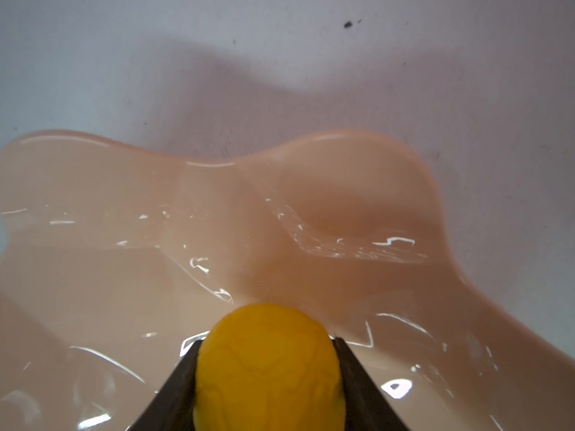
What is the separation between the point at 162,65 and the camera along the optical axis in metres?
0.123

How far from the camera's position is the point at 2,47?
12.4 centimetres

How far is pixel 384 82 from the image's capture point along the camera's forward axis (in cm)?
12.2

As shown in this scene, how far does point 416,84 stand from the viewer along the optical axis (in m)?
0.122

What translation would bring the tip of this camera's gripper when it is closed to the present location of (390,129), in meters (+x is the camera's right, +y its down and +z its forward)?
(0.058, -0.090, 0.028)

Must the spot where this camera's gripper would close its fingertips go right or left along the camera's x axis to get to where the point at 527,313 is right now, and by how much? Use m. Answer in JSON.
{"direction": "right", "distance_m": 0.125}

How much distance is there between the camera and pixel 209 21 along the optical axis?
0.396 ft

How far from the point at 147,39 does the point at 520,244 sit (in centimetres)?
21.3

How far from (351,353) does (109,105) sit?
160mm

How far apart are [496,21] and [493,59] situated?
16 millimetres

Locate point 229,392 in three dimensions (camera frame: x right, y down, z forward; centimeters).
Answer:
(-1.7, 4.7, 6.8)

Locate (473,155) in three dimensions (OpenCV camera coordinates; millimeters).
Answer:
(90, -27, 124)

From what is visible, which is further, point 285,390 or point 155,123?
point 155,123

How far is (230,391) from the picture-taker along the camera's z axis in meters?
0.068

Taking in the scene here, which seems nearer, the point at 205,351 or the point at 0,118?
the point at 205,351

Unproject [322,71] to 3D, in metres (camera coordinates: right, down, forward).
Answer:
(0.017, -0.067, 0.121)

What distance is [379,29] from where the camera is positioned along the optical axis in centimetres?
12.0

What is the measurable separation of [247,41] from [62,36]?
104 mm

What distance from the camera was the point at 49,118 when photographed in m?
0.125

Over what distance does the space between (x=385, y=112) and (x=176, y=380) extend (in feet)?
0.438

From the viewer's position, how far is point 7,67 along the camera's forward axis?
12.5 centimetres

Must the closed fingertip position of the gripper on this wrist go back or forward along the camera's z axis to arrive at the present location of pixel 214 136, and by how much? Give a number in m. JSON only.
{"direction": "forward", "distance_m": 0.028}

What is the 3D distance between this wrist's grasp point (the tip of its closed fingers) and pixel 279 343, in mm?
22

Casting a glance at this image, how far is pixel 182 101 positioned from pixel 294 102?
59 mm

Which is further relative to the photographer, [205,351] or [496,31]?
[496,31]
